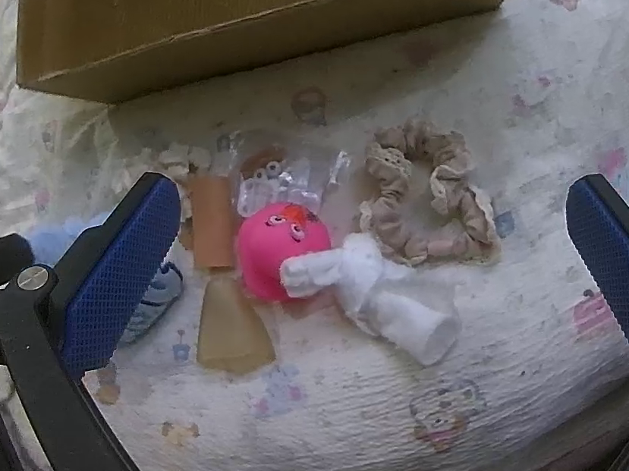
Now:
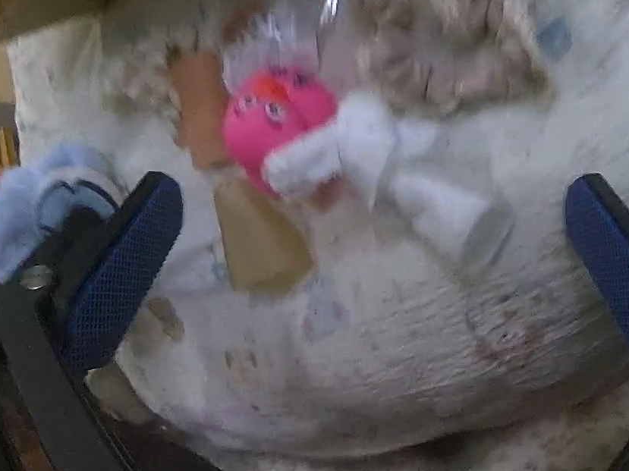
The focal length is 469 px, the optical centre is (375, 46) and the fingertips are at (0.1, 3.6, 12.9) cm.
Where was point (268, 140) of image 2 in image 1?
[289, 249]
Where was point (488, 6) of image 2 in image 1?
[463, 195]
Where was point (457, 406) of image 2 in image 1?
out of view
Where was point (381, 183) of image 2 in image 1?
[369, 294]
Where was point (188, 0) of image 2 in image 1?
[210, 130]
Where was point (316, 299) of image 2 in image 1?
[274, 384]
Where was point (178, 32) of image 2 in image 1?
[197, 154]
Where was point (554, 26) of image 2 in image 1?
[504, 216]
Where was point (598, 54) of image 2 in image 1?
[531, 237]
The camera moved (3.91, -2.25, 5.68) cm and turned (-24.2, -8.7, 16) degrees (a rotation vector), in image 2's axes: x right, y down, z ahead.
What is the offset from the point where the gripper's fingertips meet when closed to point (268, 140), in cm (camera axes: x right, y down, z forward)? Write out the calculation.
Match in image 1: (289, 249)
Lens distortion: significant, but it mostly cancels in the depth
Corrected for the turn = (289, 249) rotated by (24.2, 8.7, -16) degrees = (393, 45)
Shift in x = 393 - 268 = 125 px
Pixels from centre = 393 - 375 = 18 px
Depth = (focal length · move right - pixels from centre · move ahead) / shift = (469 · 3.91 - 18 · 5.68) / 125 = (1833.79 - 102.24) / 125 = 1731.55 / 125 = 13.9 cm
Right of the camera = (x - centre x) · depth / focal length = (268 - 375) · 13.9 / 469 = -3.2 cm
Down from the camera = (y - centre y) · depth / focal length = (140 - 46) · 13.9 / 469 = 2.8 cm
From the fingertips = (right, down, depth) - fingertips = (-3.2, 2.8, 13.9) - (0.1, 3.6, 12.9) = (-3.3, -0.8, 1.0) cm
Between the fingers? maybe
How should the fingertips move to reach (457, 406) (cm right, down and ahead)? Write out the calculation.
Match in image 1: out of view, so can't triangulate
Depth ≈ 12.5 cm
Right of the camera ≈ 2.8 cm
Down from the camera ≈ 12.5 cm
From the fingertips = (right, down, depth) - fingertips = (2.8, 12.5, 12.5) - (0.1, 3.6, 12.9) = (2.7, 8.9, -0.4) cm
Between the fingers? no
